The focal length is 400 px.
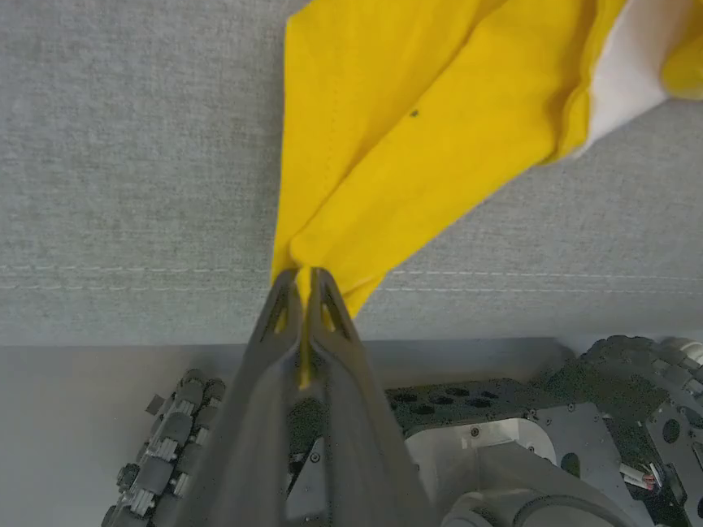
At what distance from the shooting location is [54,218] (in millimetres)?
109

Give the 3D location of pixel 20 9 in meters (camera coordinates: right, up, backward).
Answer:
(-0.085, 0.067, -0.086)

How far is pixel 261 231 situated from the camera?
13.2 centimetres

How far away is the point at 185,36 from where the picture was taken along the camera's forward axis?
0.102 meters

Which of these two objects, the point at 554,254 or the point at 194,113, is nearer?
the point at 194,113

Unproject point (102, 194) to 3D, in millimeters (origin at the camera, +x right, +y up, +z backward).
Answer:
(-77, 22, -111)

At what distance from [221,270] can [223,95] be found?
58 millimetres

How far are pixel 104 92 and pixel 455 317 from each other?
0.155 m

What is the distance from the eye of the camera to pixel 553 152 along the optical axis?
147 mm

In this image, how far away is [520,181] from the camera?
0.156m

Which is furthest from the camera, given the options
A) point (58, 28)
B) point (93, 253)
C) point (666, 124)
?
point (666, 124)

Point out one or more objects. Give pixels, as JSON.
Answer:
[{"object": "garment", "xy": [423, 137]}]

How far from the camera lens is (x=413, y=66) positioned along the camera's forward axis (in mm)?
119

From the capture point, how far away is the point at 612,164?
16.7 cm

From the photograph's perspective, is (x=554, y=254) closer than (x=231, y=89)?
No

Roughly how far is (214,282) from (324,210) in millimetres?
49

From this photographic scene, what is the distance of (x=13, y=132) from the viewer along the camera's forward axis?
0.319 feet

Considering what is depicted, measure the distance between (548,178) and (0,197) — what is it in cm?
18.8
